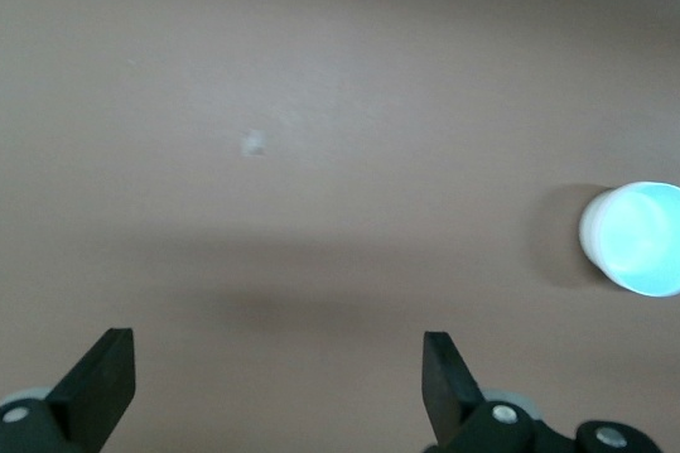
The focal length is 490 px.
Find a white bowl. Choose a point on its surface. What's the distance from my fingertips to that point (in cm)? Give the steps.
Where the fingertips would meet: at (281, 340), depth ≈ 16.4 cm
White bowl: at (645, 231), depth ≈ 55.7 cm
Forward = object depth − fingertip depth = 55.7 − 16.4 = 39.3 cm
Right of the fingertips ≈ 39.4 cm
Down from the fingertips ≈ 2.5 cm
Total distance = √(forward² + right² + down²) = √(39.3² + 39.4² + 2.5²) = 55.7 cm
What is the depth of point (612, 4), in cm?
56.8
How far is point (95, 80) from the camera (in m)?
0.541
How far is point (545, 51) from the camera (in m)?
0.564
